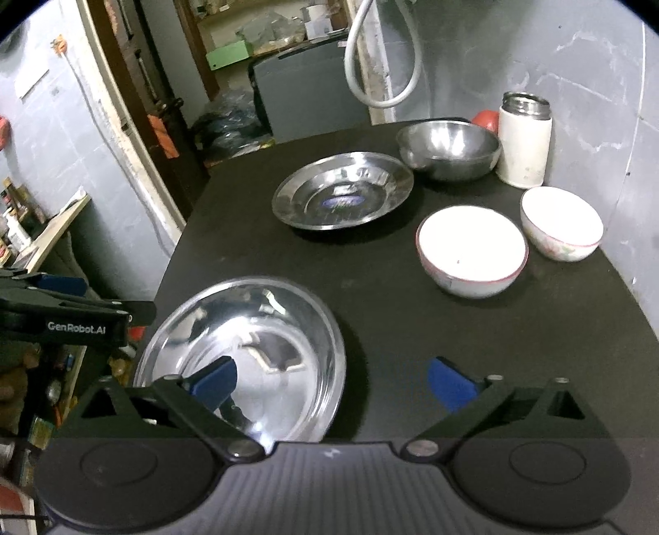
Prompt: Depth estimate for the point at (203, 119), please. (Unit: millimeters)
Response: about 1489 mm

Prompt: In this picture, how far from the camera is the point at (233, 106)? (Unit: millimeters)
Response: about 1482 mm

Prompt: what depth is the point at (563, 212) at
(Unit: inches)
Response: about 8.6 in

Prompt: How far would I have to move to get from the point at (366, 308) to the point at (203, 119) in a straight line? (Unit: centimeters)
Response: about 178.8 cm

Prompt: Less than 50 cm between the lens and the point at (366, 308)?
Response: yep

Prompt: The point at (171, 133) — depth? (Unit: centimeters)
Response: about 123.0 cm

